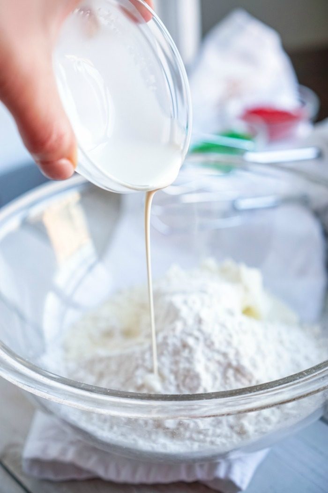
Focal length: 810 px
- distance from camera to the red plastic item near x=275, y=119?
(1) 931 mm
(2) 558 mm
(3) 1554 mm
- 1
